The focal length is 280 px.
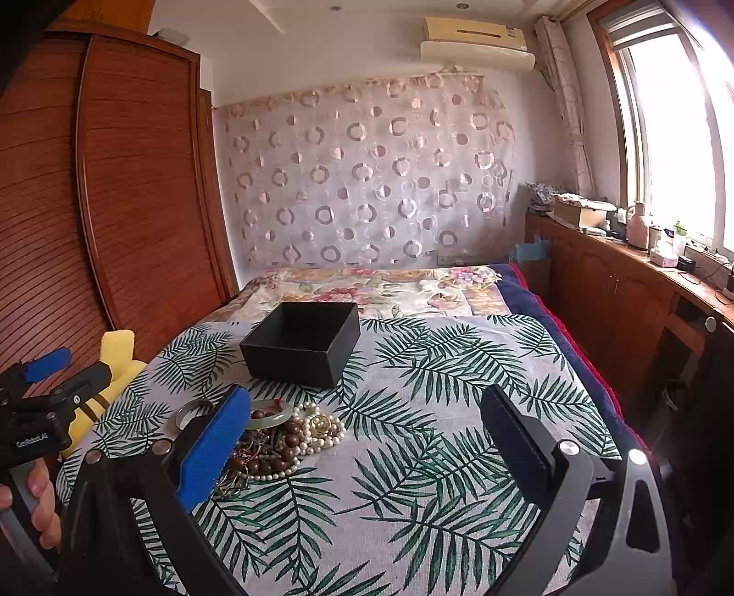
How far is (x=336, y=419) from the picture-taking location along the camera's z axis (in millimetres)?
286

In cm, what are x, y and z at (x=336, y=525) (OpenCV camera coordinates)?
(-2.3, 17.7, 18.1)

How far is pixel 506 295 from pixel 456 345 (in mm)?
940

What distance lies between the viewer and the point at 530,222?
1875 millimetres

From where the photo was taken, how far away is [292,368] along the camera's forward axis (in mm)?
337

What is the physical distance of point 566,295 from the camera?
1.463 metres

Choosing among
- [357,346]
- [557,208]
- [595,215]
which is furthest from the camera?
[557,208]

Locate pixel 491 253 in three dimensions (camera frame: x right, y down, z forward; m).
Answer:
(1.026, -0.456, 2.109)

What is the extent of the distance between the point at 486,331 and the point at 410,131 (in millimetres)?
1936

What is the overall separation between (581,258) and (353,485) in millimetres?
1707

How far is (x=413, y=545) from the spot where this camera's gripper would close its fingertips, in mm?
152

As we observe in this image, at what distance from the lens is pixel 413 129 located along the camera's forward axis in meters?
1.775

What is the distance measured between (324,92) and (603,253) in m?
2.174

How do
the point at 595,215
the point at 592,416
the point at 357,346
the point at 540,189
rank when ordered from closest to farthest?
the point at 592,416, the point at 357,346, the point at 595,215, the point at 540,189

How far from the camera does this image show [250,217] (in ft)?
7.163

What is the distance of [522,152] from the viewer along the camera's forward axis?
5.656ft

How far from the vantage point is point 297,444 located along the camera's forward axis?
24.6 cm

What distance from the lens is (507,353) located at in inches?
14.04

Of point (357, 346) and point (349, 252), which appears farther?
point (349, 252)

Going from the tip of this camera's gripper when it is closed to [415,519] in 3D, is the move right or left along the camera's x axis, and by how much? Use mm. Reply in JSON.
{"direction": "right", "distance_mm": 39}

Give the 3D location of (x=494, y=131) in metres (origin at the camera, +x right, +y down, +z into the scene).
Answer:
(0.986, -1.363, 1.682)

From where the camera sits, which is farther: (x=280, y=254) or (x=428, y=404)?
(x=280, y=254)

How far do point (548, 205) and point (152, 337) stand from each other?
2.466 metres

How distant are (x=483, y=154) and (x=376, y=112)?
863 millimetres

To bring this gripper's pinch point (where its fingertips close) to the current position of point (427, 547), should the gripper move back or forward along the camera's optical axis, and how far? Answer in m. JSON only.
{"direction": "forward", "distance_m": 0.025}

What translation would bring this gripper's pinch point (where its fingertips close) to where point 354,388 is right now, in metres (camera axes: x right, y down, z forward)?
(-0.015, 0.060, 0.207)
